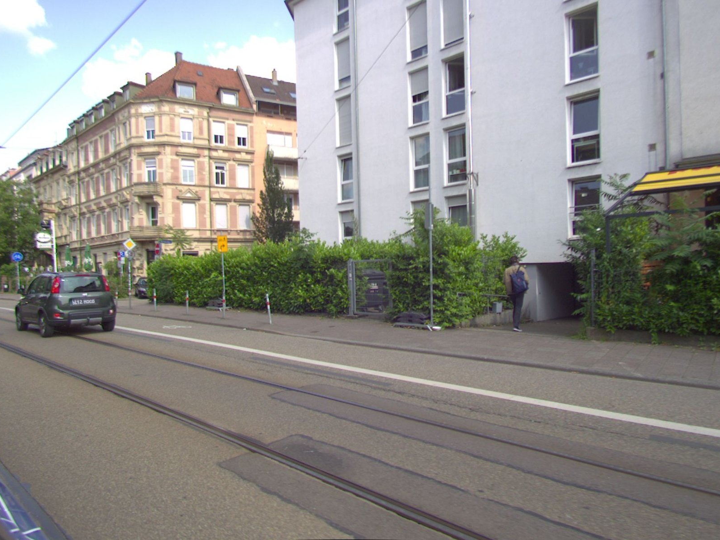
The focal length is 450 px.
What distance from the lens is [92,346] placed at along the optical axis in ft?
31.2

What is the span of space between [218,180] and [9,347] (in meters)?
32.2

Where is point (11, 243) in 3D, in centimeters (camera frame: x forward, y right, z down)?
(4755, -3752, -275)

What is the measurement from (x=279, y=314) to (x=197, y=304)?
5379 mm

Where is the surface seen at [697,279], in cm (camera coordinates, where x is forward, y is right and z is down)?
(814, 603, 16)

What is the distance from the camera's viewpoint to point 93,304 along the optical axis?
10234 millimetres

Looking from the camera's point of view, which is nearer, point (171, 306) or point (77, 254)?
point (171, 306)

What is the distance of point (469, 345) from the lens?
927 centimetres

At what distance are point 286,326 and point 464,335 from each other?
5325mm

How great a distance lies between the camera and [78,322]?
991 cm

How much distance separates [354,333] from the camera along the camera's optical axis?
37.6ft

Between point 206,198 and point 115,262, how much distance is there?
8812mm

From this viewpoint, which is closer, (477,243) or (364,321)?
(477,243)

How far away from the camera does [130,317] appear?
10848mm

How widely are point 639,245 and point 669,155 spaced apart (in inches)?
215

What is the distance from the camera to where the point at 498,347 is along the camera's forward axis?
29.6ft

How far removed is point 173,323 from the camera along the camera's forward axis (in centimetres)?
1515

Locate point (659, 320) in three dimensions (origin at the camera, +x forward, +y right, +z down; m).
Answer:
(8.59, 5.65, 0.93)

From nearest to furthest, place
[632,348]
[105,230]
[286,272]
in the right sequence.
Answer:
1. [632,348]
2. [286,272]
3. [105,230]

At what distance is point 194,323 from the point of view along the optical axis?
14.7 meters

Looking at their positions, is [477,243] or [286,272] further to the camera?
[286,272]

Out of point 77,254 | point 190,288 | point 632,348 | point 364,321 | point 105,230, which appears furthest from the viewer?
point 77,254

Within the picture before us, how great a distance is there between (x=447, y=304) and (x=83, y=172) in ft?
151
